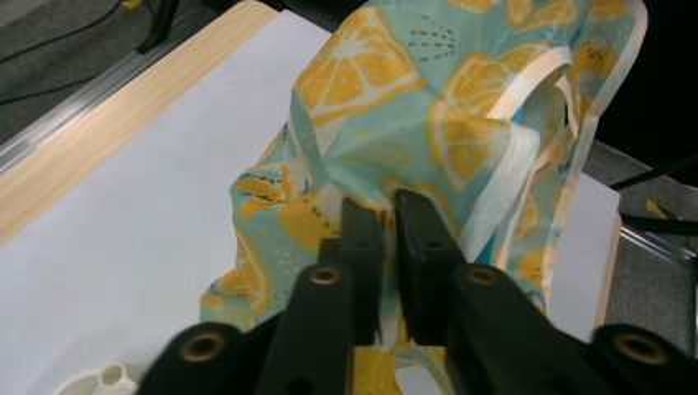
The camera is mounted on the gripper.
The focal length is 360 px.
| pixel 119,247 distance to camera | 31.6 centimeters |
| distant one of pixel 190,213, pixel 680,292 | Pixel 680,292 |
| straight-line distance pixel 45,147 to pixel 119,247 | 14.8 centimeters |
